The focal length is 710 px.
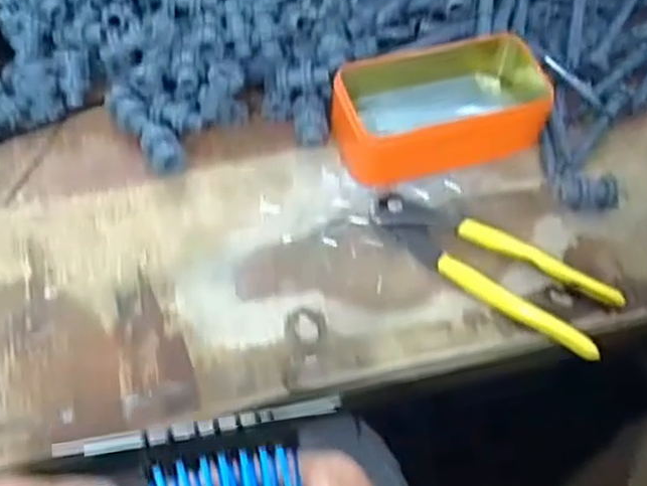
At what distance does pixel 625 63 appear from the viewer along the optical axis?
549mm

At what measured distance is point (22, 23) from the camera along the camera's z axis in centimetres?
50.9

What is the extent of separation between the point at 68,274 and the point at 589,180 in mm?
350

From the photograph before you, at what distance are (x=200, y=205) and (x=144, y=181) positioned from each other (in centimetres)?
4.4

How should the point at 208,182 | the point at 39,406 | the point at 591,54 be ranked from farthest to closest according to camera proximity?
the point at 591,54 → the point at 208,182 → the point at 39,406

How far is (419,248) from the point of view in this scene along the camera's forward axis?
472 millimetres

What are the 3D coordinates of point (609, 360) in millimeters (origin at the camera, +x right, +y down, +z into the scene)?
(293, 121, 735)

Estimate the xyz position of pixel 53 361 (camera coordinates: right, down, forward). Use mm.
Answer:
(-160, 70, 420)

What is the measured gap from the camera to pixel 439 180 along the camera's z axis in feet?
1.670

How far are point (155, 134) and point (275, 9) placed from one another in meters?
0.122

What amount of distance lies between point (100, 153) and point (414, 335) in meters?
0.254

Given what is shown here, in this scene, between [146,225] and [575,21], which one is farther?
[575,21]

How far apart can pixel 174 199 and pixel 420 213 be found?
0.547ft

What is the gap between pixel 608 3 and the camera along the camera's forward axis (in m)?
0.566

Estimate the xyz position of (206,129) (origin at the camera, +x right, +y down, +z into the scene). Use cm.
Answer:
(-8.4, -8.2, 51.2)

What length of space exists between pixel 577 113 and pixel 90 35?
1.194 feet

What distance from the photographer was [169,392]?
1.357ft

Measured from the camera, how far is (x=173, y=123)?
19.79 inches

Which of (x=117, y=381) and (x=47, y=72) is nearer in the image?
(x=117, y=381)

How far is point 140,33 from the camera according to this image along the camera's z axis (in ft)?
1.661

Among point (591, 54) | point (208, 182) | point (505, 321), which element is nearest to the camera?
point (505, 321)

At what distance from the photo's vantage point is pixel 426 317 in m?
0.448

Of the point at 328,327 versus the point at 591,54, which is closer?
the point at 328,327
